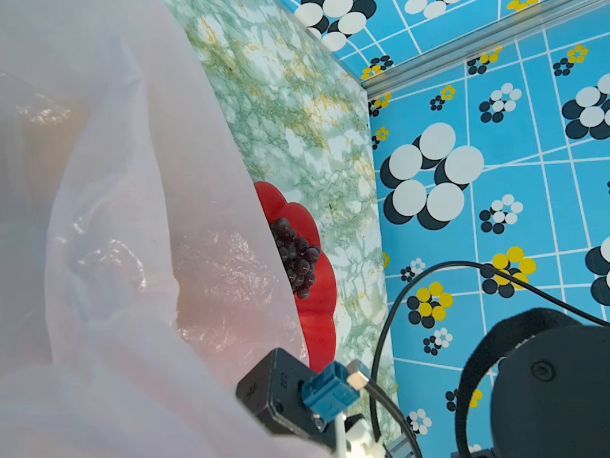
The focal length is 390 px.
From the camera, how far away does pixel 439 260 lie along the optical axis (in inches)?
33.53

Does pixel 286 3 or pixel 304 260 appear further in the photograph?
pixel 286 3

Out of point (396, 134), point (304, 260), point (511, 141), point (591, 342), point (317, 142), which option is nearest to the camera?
point (591, 342)

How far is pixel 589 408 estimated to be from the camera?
10.9 centimetres

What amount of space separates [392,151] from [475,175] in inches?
7.76

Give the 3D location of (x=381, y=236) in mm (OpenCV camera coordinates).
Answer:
(182, 16, 932)

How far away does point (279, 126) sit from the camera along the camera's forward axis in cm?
60.4

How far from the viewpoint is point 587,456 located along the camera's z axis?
0.103 meters

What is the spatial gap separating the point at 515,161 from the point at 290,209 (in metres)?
0.540

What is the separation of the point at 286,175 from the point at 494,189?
46.3 cm

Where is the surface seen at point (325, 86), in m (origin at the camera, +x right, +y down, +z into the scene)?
(0.038, -0.259, 0.763)

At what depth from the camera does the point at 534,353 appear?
123mm

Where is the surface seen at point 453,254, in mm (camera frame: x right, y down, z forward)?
(316, 51, 836)

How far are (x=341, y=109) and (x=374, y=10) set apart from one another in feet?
0.576

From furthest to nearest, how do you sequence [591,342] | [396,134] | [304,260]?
[396,134] > [304,260] > [591,342]

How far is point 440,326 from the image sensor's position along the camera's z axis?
827 millimetres

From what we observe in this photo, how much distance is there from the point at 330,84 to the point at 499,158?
1.220 ft

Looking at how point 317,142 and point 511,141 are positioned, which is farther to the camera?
point 511,141

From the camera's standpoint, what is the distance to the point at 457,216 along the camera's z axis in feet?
2.765

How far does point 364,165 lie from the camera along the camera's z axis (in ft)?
2.853

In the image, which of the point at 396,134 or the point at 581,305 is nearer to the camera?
the point at 581,305

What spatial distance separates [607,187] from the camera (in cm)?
70.5

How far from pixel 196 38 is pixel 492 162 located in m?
0.626
